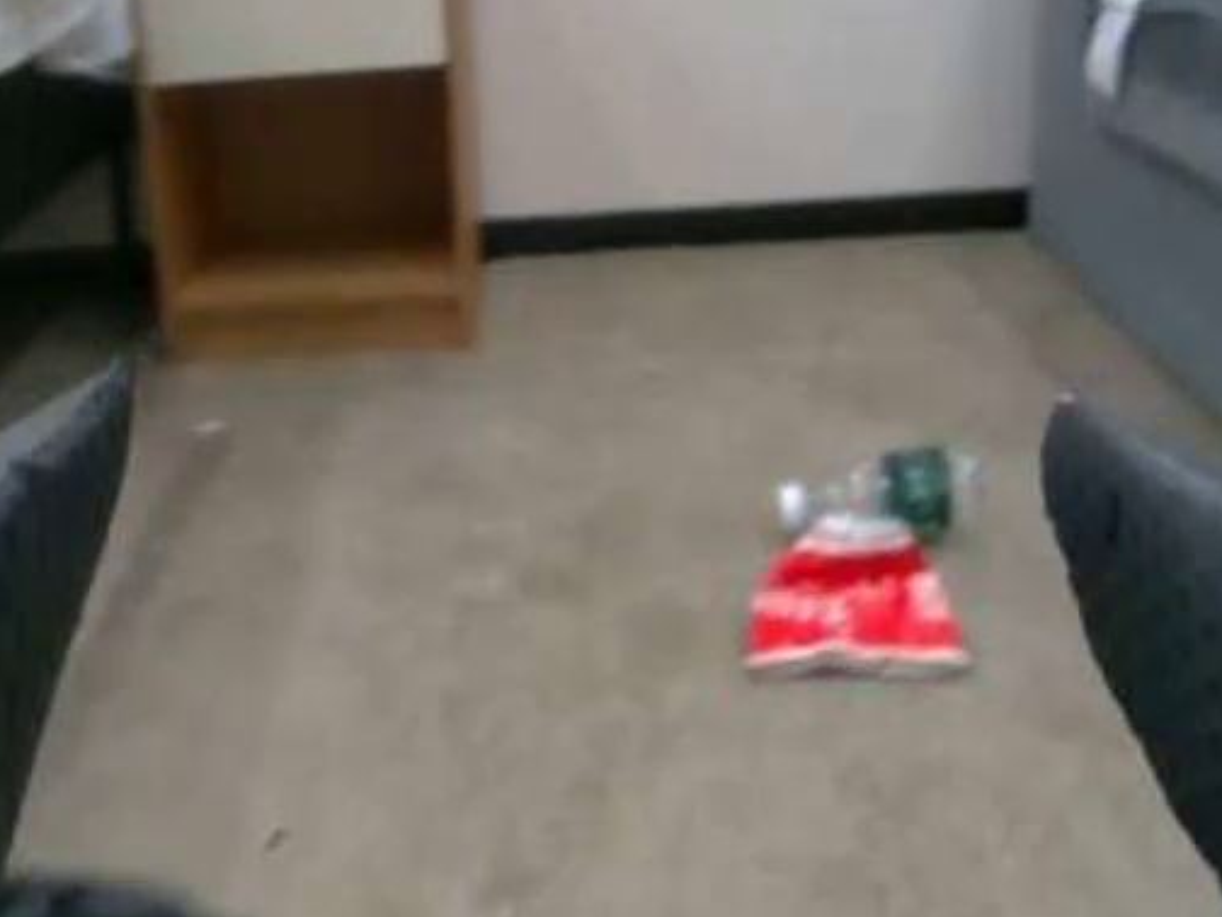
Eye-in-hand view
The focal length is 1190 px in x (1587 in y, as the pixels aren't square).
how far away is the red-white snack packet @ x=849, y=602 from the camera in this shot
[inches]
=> approx. 38.0 in
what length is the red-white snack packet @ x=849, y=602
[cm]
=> approx. 15.4 cm
